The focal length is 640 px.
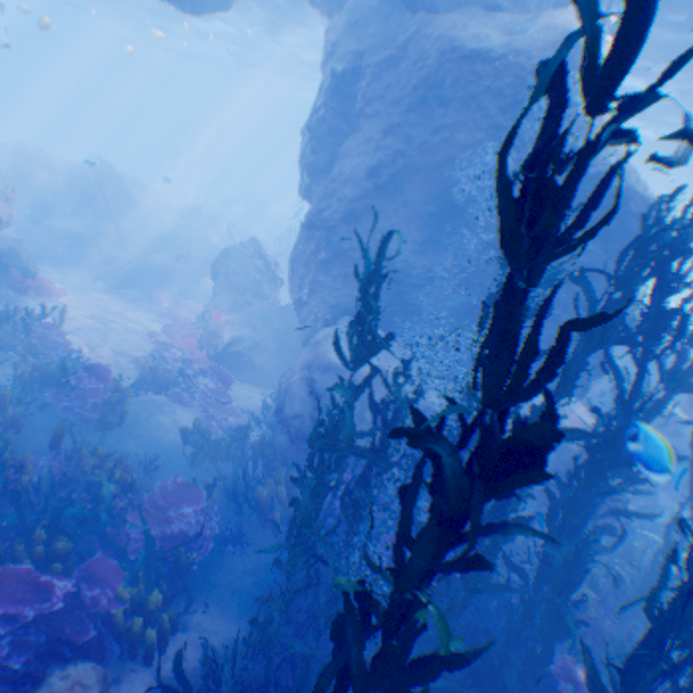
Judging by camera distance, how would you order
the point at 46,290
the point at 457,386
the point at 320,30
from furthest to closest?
the point at 320,30
the point at 46,290
the point at 457,386

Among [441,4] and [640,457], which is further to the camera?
[441,4]

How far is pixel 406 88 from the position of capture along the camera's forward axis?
13556 mm

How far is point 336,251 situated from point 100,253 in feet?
51.2

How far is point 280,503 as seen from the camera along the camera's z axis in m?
11.1

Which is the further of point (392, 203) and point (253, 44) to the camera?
point (253, 44)

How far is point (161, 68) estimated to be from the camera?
226 feet

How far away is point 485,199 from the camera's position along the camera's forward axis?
43.2 ft

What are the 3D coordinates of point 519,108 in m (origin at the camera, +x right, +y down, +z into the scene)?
(3.08, -4.45, 12.32)

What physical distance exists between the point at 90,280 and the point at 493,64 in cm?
1823

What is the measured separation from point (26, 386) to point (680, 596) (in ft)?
35.7

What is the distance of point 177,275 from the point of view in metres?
26.5

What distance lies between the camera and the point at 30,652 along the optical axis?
670cm

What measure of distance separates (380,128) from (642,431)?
9.56 m

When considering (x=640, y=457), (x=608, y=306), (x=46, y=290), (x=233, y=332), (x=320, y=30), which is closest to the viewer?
(x=640, y=457)

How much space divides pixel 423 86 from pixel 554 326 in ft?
18.0

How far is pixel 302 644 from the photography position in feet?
26.1

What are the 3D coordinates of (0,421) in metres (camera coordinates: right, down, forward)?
(-6.23, 1.37, 10.63)

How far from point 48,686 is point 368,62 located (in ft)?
43.1

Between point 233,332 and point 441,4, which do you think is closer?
point 441,4

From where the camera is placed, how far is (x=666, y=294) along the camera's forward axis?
7.62 metres

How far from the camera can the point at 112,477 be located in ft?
33.0

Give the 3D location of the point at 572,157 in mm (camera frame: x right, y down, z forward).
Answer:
(1225, -1066, 3782)
